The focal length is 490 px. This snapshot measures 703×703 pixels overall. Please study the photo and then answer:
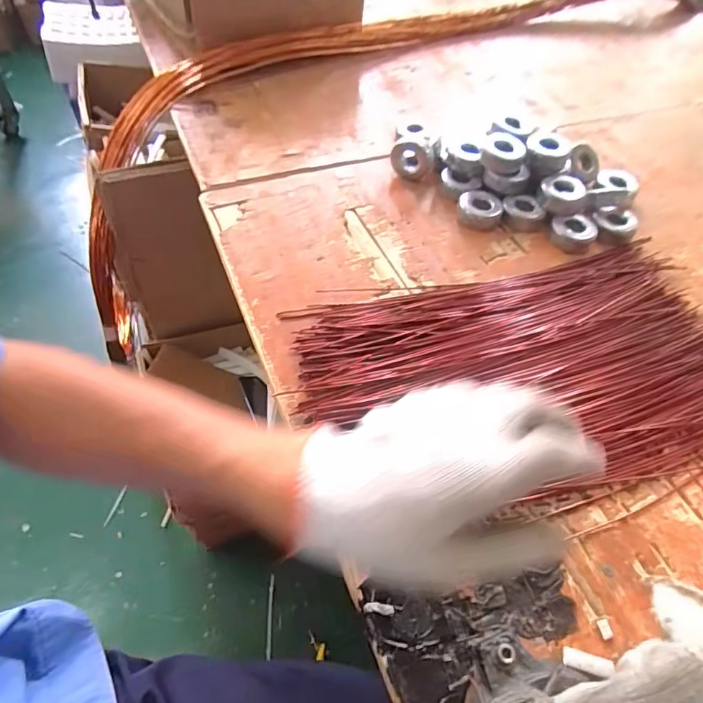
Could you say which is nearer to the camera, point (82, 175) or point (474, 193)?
point (474, 193)

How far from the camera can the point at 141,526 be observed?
1101 mm

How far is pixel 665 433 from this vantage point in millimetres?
427

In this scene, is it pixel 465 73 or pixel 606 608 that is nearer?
pixel 606 608

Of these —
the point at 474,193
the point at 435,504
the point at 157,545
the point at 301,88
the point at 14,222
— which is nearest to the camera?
the point at 435,504

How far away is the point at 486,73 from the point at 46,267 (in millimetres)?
1434

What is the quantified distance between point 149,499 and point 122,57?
3.817 feet

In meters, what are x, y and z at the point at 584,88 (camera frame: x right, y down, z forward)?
(0.397, -0.447, 0.831)

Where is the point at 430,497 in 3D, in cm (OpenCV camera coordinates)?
(3.9, 7.3, 24.3)

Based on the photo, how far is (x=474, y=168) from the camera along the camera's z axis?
59.7cm

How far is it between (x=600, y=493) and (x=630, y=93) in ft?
2.506

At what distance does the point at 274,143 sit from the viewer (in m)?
0.673

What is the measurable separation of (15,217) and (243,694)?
1881 mm

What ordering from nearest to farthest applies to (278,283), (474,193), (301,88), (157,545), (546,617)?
(546,617)
(278,283)
(474,193)
(301,88)
(157,545)

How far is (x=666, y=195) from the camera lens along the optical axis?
2.112 feet

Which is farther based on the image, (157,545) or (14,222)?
(14,222)

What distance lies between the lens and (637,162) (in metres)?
0.689

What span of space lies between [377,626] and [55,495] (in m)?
1.060

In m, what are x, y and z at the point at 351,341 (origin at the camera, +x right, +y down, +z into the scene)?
(0.000, -0.009, 0.456)

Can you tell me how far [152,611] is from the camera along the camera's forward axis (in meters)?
1.001

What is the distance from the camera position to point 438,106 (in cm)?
74.7

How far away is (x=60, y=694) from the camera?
412mm

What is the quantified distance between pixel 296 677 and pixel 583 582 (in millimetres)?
260
